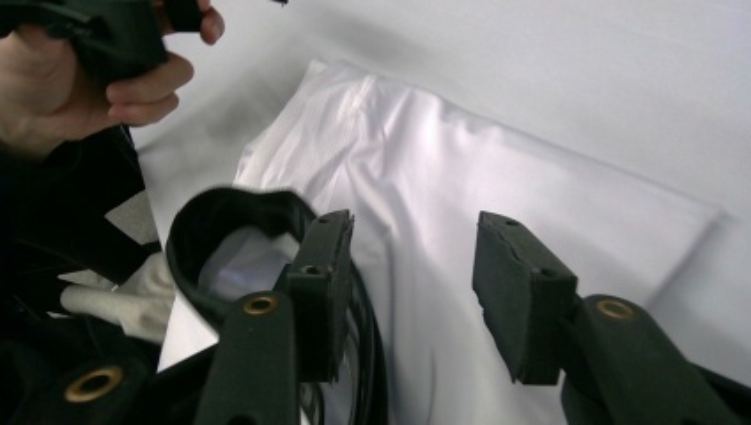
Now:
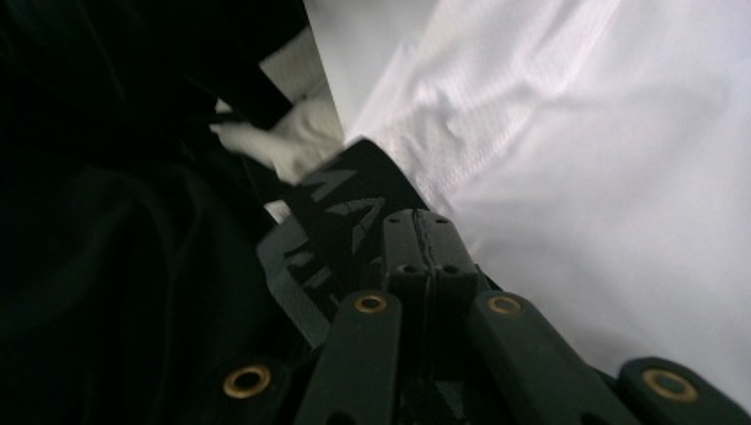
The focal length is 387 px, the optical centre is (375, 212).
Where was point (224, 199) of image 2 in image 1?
[61, 367]
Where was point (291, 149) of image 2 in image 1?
[138, 305]
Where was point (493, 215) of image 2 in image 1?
hidden
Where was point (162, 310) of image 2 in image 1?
out of view
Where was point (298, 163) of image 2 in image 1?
[145, 317]
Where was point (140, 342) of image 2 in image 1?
out of view
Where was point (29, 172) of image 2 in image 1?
out of view
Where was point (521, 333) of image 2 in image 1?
on the gripper
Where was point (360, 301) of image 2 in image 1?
on the gripper
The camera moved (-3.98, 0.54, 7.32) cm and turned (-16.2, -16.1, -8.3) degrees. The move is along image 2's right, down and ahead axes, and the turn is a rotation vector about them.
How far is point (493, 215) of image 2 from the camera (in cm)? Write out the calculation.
In image 1: hidden, so can't triangulate
Depth ≈ 13.4 cm
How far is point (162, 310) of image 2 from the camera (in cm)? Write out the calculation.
In image 1: out of view, so can't triangulate
Depth ≈ 25.1 cm
